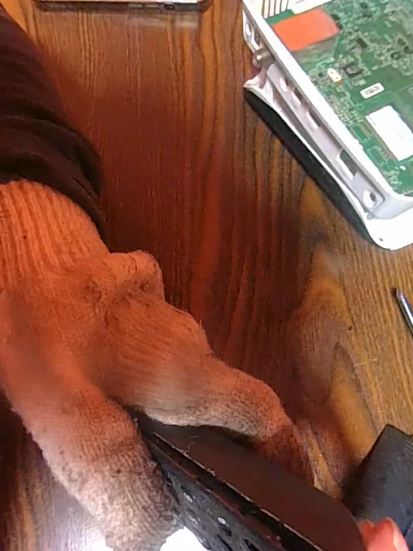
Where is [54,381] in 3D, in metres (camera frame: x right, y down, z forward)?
(-0.046, 0.033, 0.106)

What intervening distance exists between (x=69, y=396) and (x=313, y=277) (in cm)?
18.1

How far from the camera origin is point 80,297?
11.7 cm

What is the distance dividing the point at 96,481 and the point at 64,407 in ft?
0.078

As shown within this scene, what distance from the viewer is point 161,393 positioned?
113mm

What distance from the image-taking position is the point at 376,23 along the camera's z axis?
0.851 feet

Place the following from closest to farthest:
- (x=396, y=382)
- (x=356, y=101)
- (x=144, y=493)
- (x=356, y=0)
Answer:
(x=144, y=493) → (x=396, y=382) → (x=356, y=101) → (x=356, y=0)

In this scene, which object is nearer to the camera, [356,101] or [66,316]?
[66,316]

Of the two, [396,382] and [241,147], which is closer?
[396,382]

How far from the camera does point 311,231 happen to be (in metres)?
0.252

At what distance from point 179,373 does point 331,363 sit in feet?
0.463

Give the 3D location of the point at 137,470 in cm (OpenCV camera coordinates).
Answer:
(-2.0, 5.8, 9.9)

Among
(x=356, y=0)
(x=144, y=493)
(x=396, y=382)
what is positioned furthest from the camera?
(x=356, y=0)

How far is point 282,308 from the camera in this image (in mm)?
236

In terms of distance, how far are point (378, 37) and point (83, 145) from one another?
0.694ft

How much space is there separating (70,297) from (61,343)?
0.051 feet

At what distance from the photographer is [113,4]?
324mm

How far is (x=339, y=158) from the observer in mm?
222

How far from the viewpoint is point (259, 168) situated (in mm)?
271

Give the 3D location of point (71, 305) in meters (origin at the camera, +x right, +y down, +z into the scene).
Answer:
(-0.043, 0.011, 0.115)

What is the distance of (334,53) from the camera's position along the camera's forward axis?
0.819 feet

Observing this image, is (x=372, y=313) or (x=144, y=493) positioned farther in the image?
(x=372, y=313)

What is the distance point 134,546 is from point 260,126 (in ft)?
0.883
